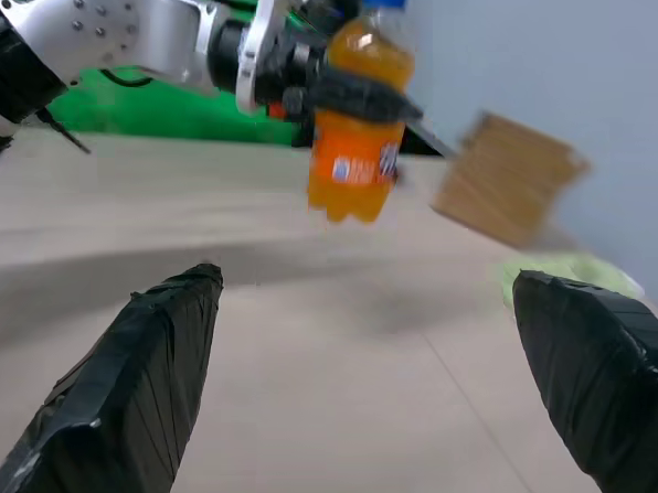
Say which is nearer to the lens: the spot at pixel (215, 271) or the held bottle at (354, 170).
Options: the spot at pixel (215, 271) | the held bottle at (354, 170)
the spot at pixel (215, 271)
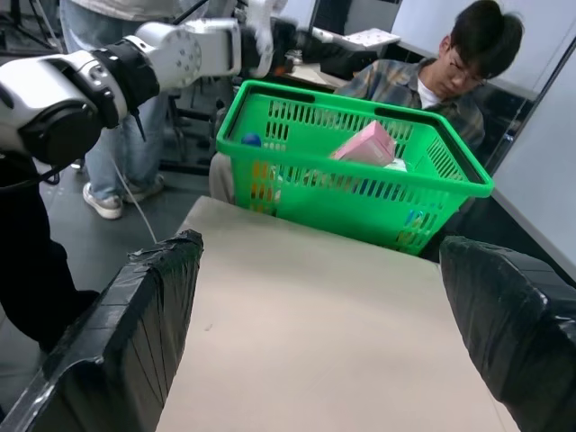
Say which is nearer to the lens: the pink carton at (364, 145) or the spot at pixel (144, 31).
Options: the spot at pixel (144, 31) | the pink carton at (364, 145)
the spot at pixel (144, 31)
